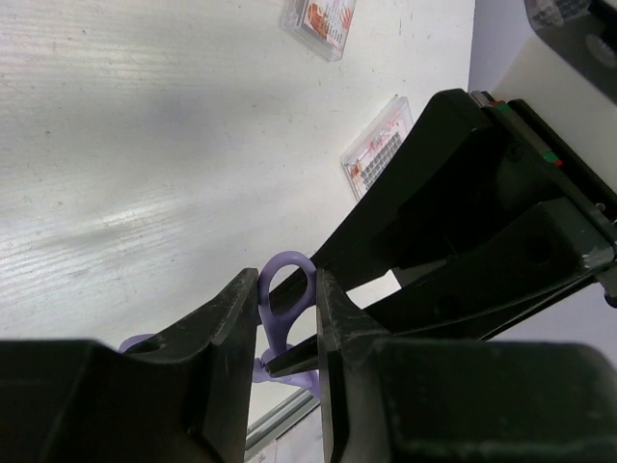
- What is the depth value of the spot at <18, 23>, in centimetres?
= 18.4
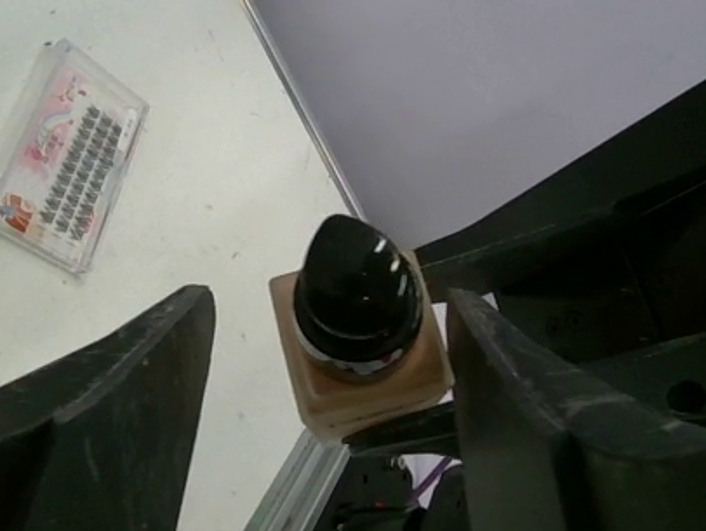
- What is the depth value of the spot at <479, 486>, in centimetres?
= 11.2
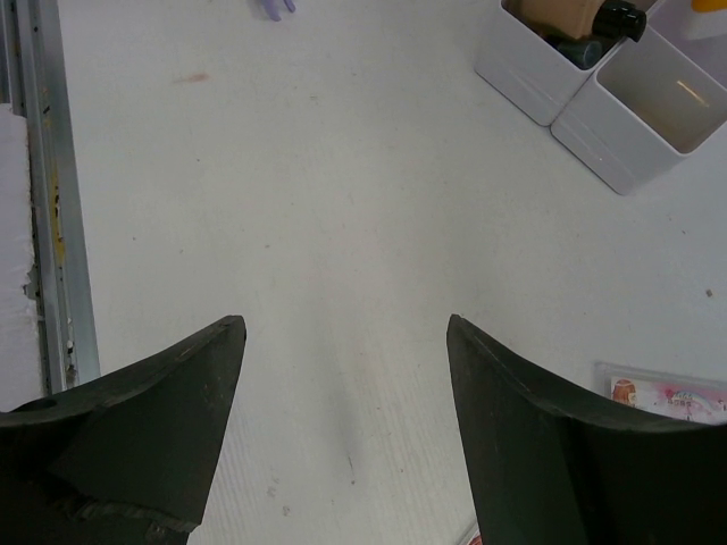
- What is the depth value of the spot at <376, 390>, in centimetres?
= 32.4
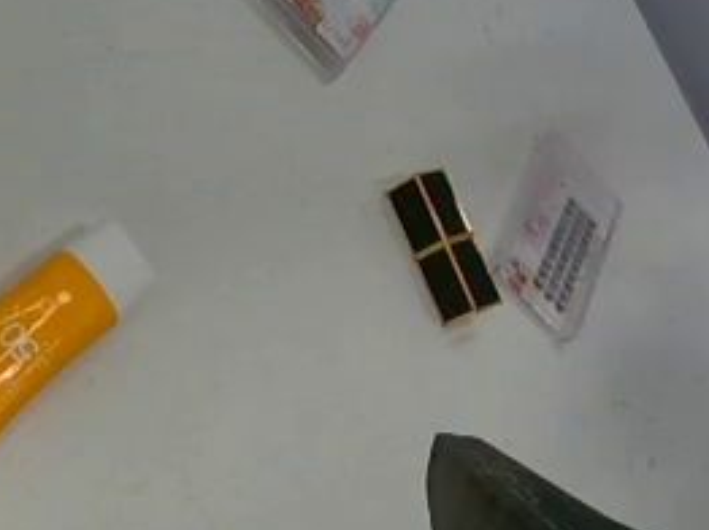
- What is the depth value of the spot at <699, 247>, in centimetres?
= 72.8
